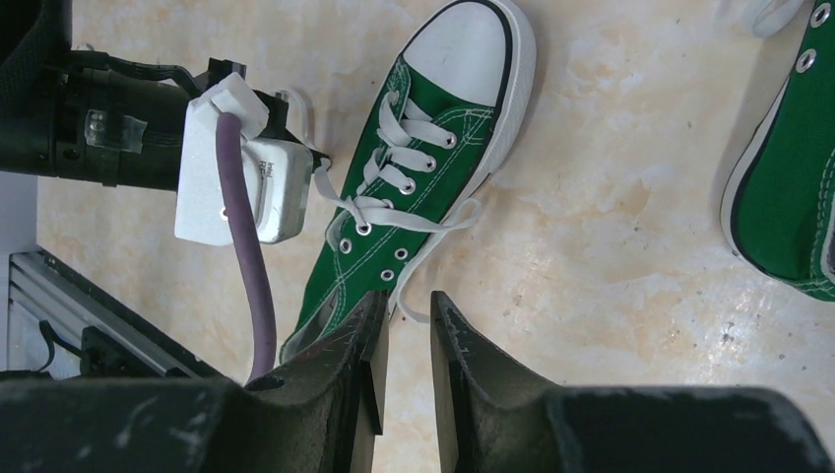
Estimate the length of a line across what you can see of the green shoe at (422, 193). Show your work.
True size ≈ 9.1 cm
Endpoints: (353, 160), (475, 219)
Size in pixels = √((475 - 353)² + (219 - 160)²) = 136 px
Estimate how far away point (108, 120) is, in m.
0.19
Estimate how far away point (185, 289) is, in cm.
43.8
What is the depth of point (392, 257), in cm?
26.5
